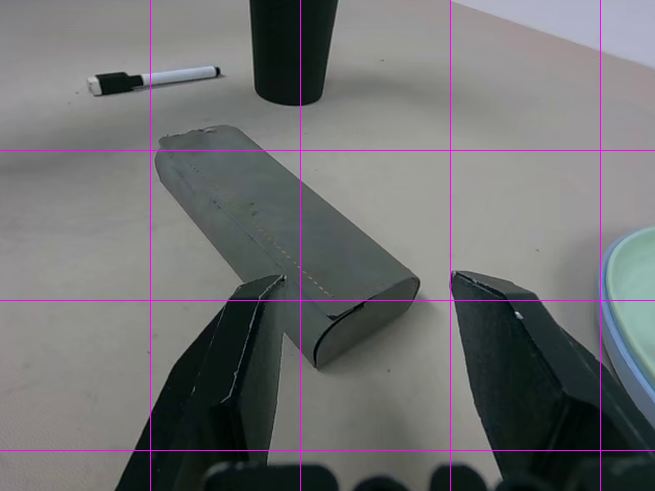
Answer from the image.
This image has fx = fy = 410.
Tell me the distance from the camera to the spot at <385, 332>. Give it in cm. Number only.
18.7
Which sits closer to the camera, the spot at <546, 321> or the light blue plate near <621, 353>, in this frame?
spot at <546, 321>
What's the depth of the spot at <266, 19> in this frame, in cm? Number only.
29.7
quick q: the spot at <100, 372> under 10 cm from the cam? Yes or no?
No
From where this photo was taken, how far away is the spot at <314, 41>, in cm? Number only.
30.7
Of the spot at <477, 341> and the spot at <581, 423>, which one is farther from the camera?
spot at <477, 341>
